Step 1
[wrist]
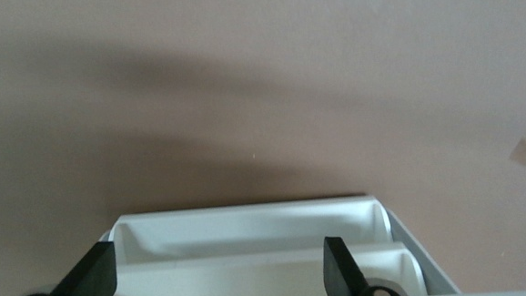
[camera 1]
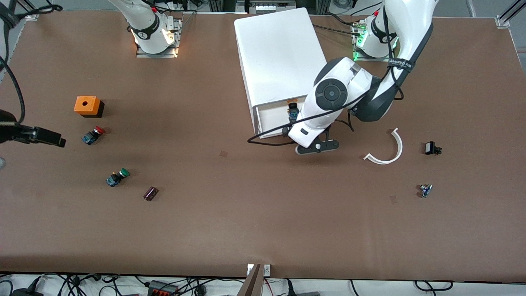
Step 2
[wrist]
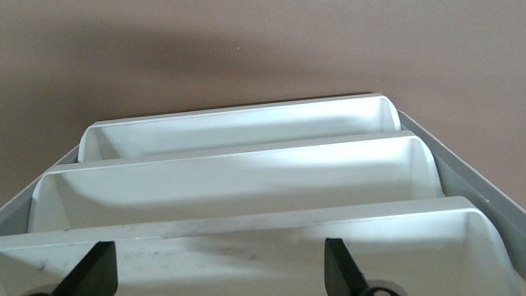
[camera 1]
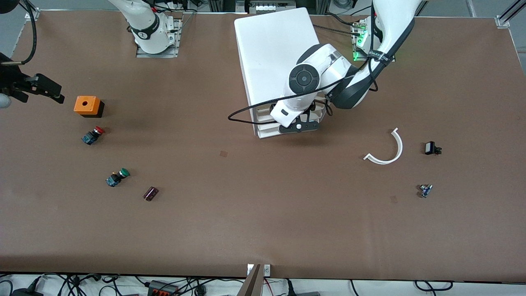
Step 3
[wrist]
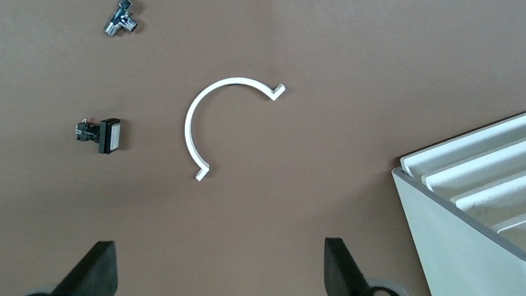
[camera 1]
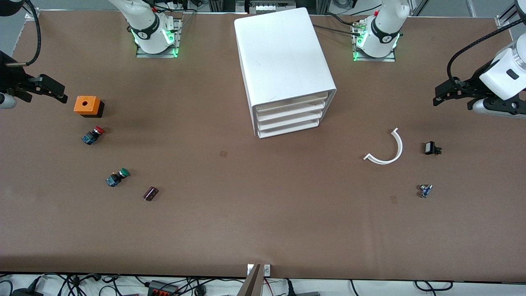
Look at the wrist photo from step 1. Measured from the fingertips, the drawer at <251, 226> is 0.181 m away.
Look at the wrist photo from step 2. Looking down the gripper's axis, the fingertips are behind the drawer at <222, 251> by 0.008 m.
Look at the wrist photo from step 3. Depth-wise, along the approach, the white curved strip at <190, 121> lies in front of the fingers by 0.385 m.
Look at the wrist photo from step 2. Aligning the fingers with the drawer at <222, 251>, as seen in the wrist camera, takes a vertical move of 0.007 m down.
